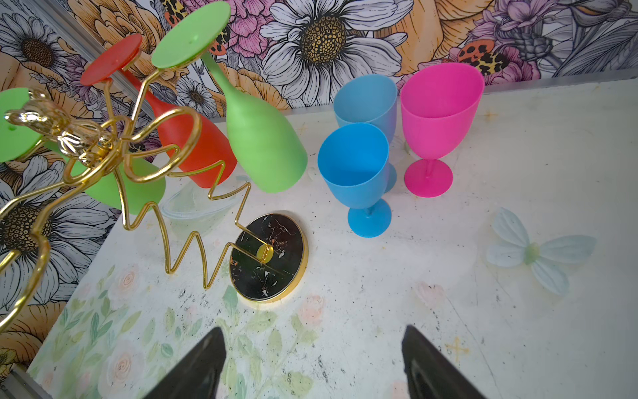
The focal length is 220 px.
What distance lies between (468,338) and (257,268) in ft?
1.06

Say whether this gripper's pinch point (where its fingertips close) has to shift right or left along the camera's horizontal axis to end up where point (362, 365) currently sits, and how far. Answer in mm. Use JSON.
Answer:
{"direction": "right", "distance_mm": 70}

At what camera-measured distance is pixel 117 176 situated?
19.8 centimetres

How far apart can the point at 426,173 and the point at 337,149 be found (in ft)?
0.61

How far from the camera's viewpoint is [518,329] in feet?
0.88

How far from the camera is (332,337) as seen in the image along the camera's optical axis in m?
0.33

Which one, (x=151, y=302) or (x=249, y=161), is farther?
(x=151, y=302)

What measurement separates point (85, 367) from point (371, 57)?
84.4 cm

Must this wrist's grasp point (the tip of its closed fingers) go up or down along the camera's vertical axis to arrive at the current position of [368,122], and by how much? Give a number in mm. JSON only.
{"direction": "up", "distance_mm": 150}

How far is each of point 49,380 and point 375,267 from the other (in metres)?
0.73

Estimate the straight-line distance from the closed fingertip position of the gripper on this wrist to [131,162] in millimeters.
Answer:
187

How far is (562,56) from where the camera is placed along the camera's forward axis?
0.38m

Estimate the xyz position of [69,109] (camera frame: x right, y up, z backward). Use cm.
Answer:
(-64.1, 25.4, -59.0)

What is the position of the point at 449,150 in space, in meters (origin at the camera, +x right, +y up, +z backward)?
(0.175, 0.073, -0.286)

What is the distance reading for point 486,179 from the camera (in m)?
0.35

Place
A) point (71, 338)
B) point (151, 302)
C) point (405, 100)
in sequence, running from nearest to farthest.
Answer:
1. point (405, 100)
2. point (151, 302)
3. point (71, 338)

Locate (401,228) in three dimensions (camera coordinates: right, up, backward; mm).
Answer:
(146, -28, -366)

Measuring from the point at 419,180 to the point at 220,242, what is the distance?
0.41m

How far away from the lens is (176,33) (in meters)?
0.20

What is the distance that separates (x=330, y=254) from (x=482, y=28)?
17.38 inches

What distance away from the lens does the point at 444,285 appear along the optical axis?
31.3 centimetres

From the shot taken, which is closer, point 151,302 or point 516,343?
point 516,343

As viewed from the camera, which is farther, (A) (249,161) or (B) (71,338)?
(B) (71,338)

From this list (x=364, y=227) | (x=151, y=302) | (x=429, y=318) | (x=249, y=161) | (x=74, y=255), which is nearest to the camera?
(x=249, y=161)

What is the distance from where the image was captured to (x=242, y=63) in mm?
551

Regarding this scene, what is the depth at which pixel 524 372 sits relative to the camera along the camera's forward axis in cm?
25.1

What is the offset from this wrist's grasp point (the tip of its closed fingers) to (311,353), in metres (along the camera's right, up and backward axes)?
(0.000, -0.147, -0.238)
